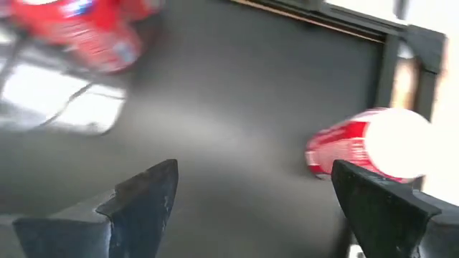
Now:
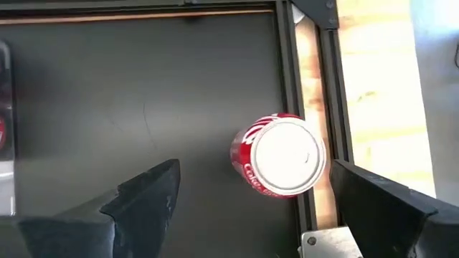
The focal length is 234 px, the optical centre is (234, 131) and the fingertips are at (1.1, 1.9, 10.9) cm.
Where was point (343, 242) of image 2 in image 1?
out of view
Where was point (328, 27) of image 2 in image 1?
[433, 70]
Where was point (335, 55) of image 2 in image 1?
[431, 98]
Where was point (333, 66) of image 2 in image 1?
[427, 107]
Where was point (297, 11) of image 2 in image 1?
[407, 48]
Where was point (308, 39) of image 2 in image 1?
[408, 76]
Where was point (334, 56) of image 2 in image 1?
[430, 99]
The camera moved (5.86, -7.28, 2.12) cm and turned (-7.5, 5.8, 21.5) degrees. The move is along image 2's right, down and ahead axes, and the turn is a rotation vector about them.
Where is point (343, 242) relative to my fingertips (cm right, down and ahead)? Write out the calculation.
Same point in image 1: out of view, so can't triangulate
Depth ≈ 26.4 cm
Right of the camera ≈ 12.4 cm
Down from the camera ≈ 12.7 cm
Offset = (right, down, depth) - fingertips = (12.4, 12.7, 26.4) - (1.1, 1.9, 10.9) = (11.3, 10.8, 15.5) cm
Between the fingers? no
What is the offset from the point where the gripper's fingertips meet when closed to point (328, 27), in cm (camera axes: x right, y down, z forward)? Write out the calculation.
Same point in image 1: (433, 70)
Lens distortion: small
Corrected for the turn = (433, 70) rotated by (7.5, -5.8, -21.5) degrees = (366, -23)
Shift in y = -23 - 27 = -50 px
Pixels from centre = -23 - 131 = -154 px
Depth = (focal length · move down - pixels from centre · move ahead) / shift = (234 · (-7.28) - (-154) · 2.12) / (-50) = (-1703.52 - (-326.48)) / (-50) = -1377.04 / (-50) = 27.5 cm
Right of the camera ≈ 11.1 cm
Down from the camera ≈ -12.3 cm
Offset = (right, down, depth) - fingertips = (11.1, -12.3, 27.5) - (1.1, 1.9, 10.9) = (10.0, -14.2, 16.6) cm
Between the fingers? no
